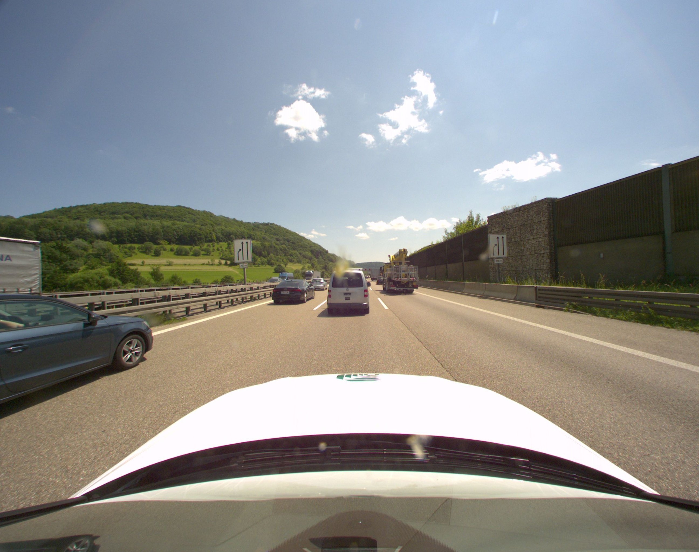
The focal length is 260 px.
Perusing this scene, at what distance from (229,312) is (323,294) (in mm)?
11781

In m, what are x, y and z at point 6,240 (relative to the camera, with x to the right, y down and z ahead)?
(-18.38, -1.78, 13.81)

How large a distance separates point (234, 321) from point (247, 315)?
4.77 ft

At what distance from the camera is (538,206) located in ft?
54.4

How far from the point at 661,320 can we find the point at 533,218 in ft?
36.5

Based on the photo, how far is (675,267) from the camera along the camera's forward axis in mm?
10726

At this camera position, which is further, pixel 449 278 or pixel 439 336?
pixel 449 278

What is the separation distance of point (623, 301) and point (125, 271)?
292 ft

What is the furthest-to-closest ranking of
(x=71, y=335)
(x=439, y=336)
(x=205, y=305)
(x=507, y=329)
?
(x=205, y=305)
(x=507, y=329)
(x=439, y=336)
(x=71, y=335)

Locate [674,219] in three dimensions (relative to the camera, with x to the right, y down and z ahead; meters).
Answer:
(13.11, -2.21, 10.72)

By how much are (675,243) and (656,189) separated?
2.41 m

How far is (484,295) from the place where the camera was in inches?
681

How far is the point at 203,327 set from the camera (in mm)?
8283

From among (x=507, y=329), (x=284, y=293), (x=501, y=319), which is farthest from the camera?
(x=284, y=293)

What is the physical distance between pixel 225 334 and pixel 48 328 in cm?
390

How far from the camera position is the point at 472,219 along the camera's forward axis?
1223 inches

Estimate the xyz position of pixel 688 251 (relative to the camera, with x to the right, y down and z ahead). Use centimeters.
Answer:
(1324, -88, 1036)

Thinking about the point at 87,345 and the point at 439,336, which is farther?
the point at 439,336

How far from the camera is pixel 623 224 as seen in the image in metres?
12.4

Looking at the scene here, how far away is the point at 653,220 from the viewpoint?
11.3 metres

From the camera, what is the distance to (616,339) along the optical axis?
5862 millimetres

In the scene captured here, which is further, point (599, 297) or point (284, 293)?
point (284, 293)

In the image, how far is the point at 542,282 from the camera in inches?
586
